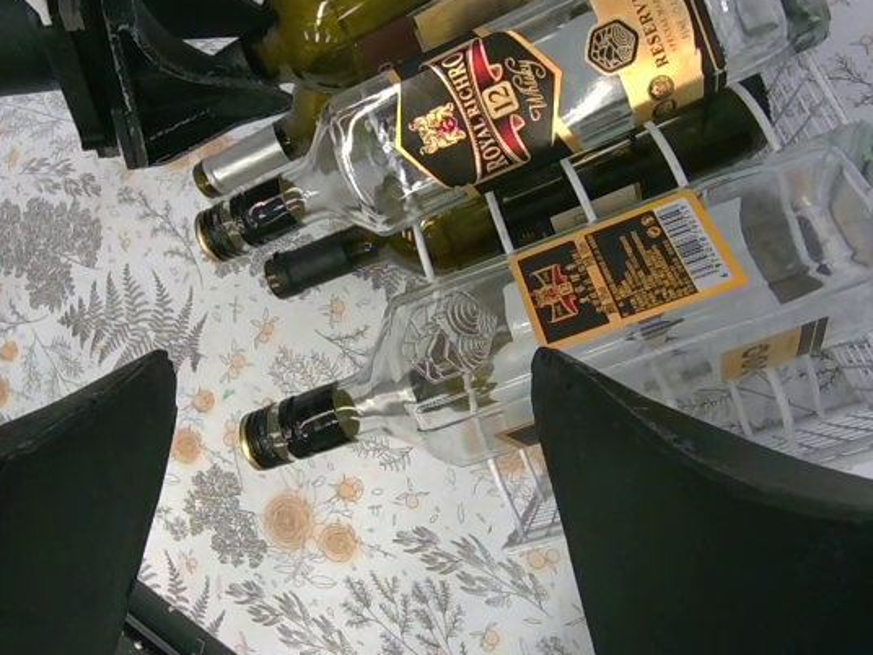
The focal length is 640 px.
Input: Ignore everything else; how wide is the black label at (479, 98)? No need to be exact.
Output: 6 cm.
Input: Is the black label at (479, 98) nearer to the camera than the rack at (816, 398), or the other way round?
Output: The black label.
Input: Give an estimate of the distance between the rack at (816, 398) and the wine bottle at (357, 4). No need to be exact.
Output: 33 cm.
